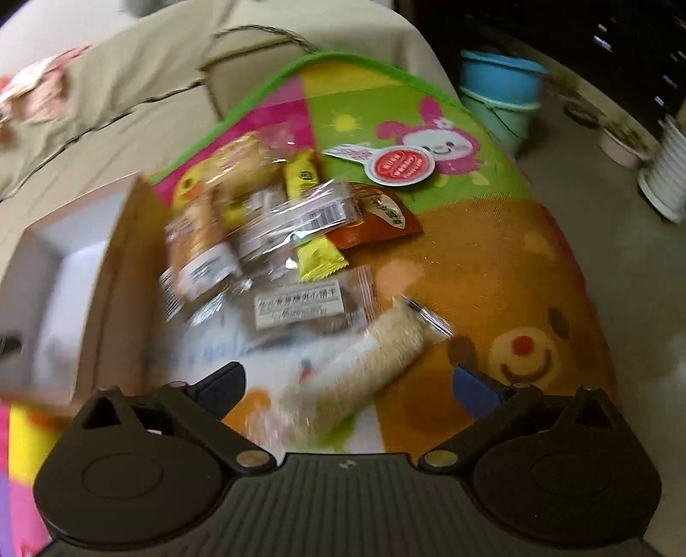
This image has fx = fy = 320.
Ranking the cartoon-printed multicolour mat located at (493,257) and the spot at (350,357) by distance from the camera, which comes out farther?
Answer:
It would be the cartoon-printed multicolour mat located at (493,257).
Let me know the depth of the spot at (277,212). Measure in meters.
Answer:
About 0.238 m.
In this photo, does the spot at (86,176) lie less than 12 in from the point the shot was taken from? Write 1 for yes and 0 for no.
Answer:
0
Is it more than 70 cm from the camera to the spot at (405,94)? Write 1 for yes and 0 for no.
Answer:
0
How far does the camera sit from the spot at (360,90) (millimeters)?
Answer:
317 mm, roughly.
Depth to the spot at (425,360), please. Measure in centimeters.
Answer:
It's roughly 19.1 cm from the lens.
